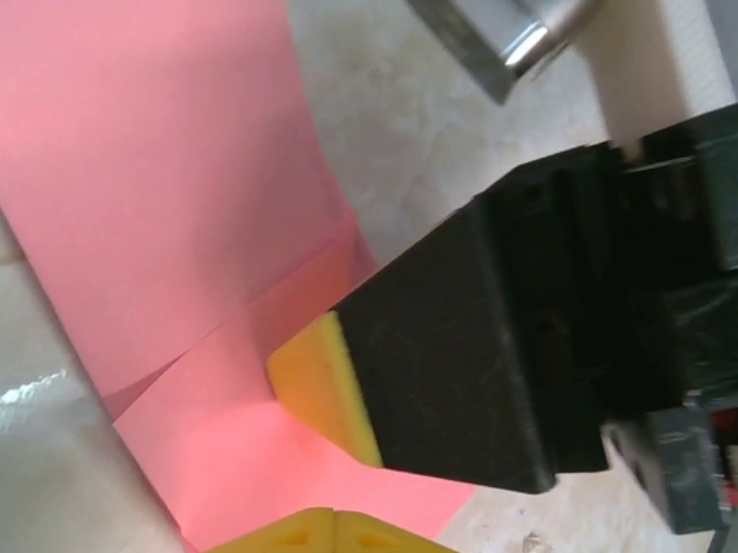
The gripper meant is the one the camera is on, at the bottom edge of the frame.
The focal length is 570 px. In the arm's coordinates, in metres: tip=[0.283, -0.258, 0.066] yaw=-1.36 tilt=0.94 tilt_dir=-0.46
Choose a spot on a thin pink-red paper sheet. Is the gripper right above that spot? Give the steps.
Thin pink-red paper sheet: at (133, 117)
Going straight down, the gripper lands at: (191, 515)
Offset right in the image: about -0.024 m
Offset up in the image: about 0.095 m
Image right, in the arm's axes = (cos(yaw), sin(yaw)) = (cos(-1.36), sin(-1.36)) = (0.209, -0.978)
Image up, in the arm's axes = (-sin(yaw), cos(yaw)) = (0.978, 0.209)
Move = offset right * image right + offset up * image up = -0.024 * (0.209, -0.978) + 0.095 * (0.978, 0.209) = (0.088, 0.043) m
Target = tip + move = (0.283, -0.258) + (0.088, 0.043) = (0.371, -0.215) m
Distance to move = sqrt(0.088^2 + 0.043^2) = 0.098 m
Lined up (within 0.02 m)? 0.098 >= 0.02, so no
